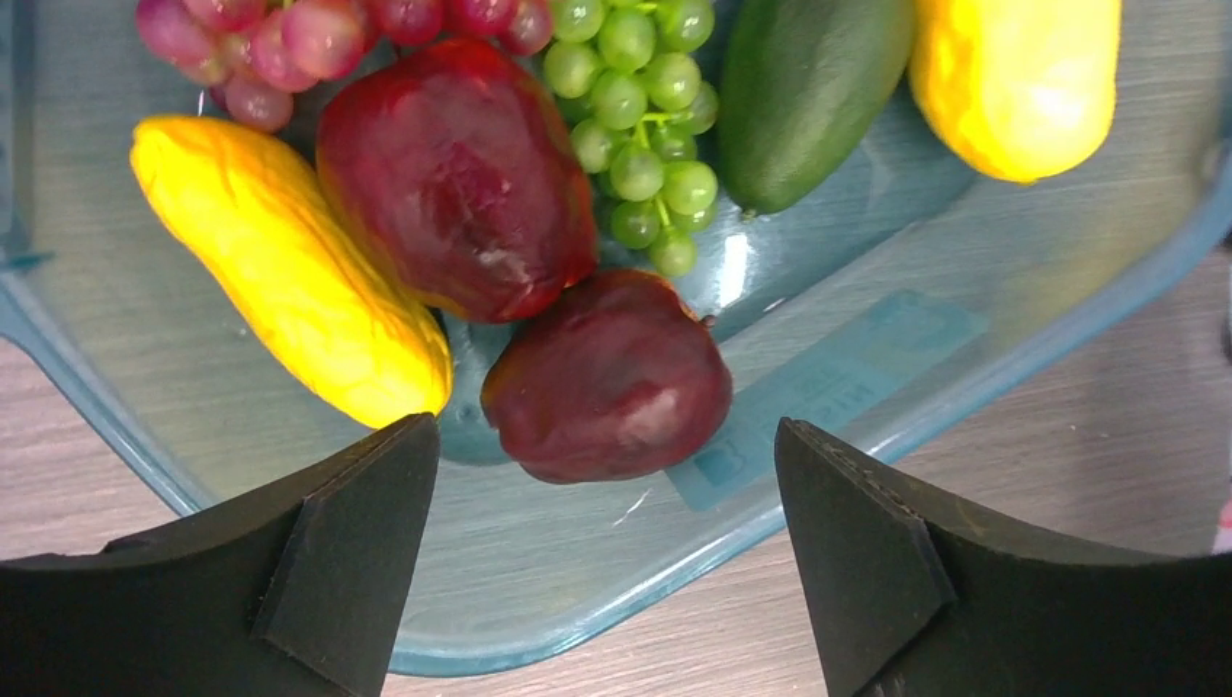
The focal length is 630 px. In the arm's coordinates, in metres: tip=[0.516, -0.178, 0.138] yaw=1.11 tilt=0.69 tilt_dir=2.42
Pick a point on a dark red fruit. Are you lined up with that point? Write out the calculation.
Dark red fruit: at (605, 398)
Going straight down, the gripper lands at: (574, 379)
Offset right in the picture ≈ 0.009 m
Offset up in the picture ≈ -0.005 m
Picture right, in the arm's axes = (cos(yaw), sin(yaw)) = (cos(1.11), sin(1.11)) = (0.445, 0.896)
Picture up, in the arm's axes = (-sin(yaw), cos(yaw)) = (-0.896, 0.445)
Move = offset right × picture right + offset up × picture up = 0.009 × (0.445, 0.896) + (-0.005) × (-0.896, 0.445) = (0.008, 0.006) m
New position = tip + move = (0.516, -0.178) + (0.008, 0.006) = (0.524, -0.172) m
Distance to move = √(0.008² + 0.006²) = 0.010 m
Lined up (within 0.02 m)? 0.010 < 0.02, so yes
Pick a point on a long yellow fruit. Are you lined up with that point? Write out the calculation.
Long yellow fruit: at (340, 325)
Going straight down, the gripper lands at: (574, 379)
Offset right in the picture ≈ -0.071 m
Offset up in the picture ≈ 0.016 m
Picture right, in the arm's axes = (cos(yaw), sin(yaw)) = (cos(1.11), sin(1.11)) = (0.445, 0.896)
Picture up, in the arm's axes = (-sin(yaw), cos(yaw)) = (-0.896, 0.445)
Move = offset right × picture right + offset up × picture up = -0.071 × (0.445, 0.896) + 0.016 × (-0.896, 0.445) = (-0.046, -0.056) m
New position = tip + move = (0.516, -0.178) + (-0.046, -0.056) = (0.470, -0.234) m
Distance to move = √((-0.046)² + (-0.056)²) = 0.072 m
Lined up (within 0.02 m)? 0.072 ≥ 0.02, so no
